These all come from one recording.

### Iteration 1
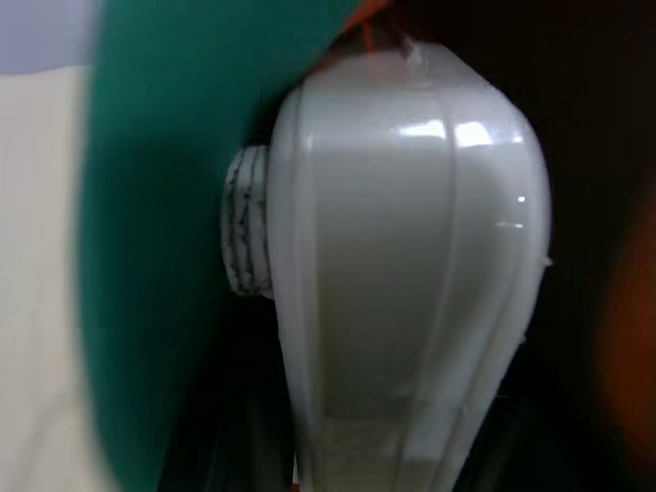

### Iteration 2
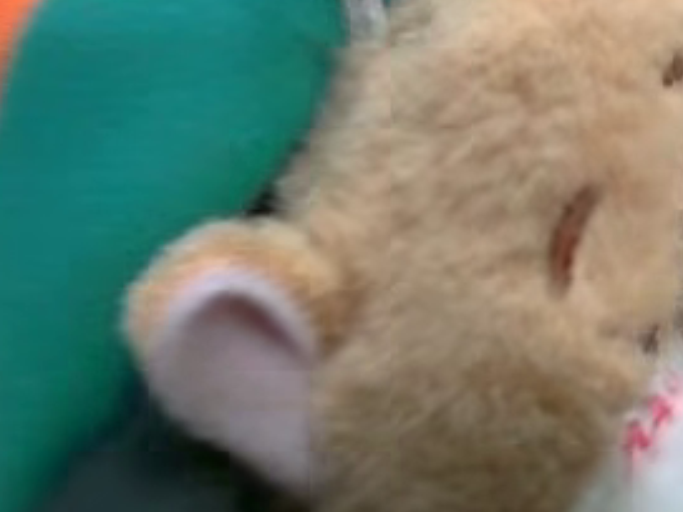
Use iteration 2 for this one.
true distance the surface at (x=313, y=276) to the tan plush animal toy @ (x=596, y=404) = 2.0 centimeters
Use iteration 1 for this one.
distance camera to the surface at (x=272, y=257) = 5.7 centimeters
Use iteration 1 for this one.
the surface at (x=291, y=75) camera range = 6.1 centimeters
